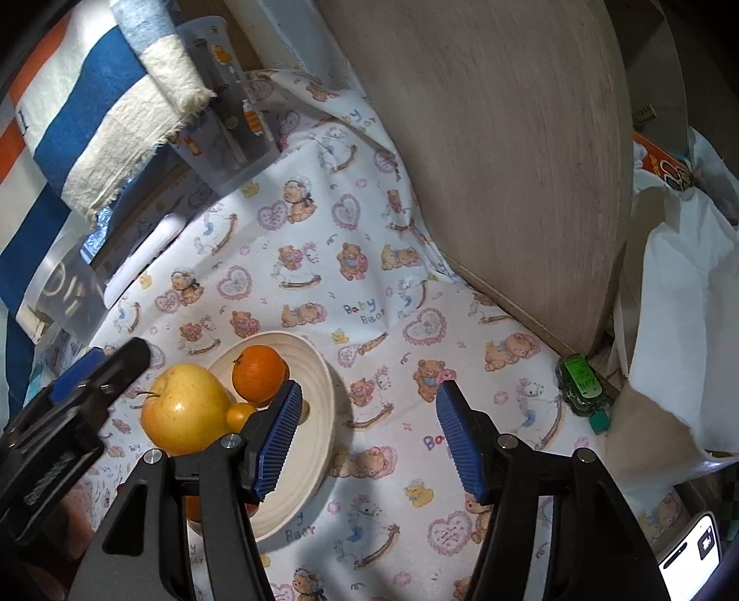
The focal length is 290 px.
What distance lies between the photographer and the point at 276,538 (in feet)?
0.47

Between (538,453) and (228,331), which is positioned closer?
(538,453)

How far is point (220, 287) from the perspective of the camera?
9.51 inches

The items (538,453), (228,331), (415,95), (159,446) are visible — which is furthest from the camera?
(228,331)

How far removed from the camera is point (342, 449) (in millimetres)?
180

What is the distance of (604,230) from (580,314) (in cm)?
6.2

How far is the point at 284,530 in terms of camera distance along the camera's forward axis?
148mm

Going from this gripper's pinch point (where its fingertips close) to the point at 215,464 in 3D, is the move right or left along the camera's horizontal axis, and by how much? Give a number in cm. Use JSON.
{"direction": "left", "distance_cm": 4.3}

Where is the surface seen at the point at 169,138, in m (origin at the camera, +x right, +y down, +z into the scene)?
(-0.138, -0.119, 0.131)

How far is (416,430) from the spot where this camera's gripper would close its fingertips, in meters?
0.07

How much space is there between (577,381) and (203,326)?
1.043 feet

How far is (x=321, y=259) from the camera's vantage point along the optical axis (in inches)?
9.49

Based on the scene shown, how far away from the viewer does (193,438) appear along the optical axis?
174 millimetres

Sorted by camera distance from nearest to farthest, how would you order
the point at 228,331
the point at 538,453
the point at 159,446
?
the point at 538,453, the point at 159,446, the point at 228,331

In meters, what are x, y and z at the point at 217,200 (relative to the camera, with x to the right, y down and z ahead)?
(-0.134, -0.097, 0.210)

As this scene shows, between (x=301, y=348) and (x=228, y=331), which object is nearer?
(x=301, y=348)

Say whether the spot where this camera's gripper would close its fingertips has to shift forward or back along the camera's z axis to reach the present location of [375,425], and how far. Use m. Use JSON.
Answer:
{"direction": "forward", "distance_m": 0.060}

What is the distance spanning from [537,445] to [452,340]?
10.3 centimetres

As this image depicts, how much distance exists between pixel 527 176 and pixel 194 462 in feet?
0.59

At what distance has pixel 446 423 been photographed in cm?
9.9

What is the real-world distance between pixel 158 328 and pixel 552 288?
1.109 feet

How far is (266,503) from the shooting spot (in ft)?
0.54

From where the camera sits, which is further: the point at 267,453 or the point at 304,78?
the point at 304,78

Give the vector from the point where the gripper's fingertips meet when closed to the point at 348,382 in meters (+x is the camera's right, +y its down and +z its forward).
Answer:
(-0.019, 0.021, 0.097)

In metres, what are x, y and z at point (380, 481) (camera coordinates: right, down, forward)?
(0.007, 0.111, 0.161)

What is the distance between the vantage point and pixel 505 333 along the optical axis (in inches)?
7.59

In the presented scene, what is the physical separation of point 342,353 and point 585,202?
0.22m
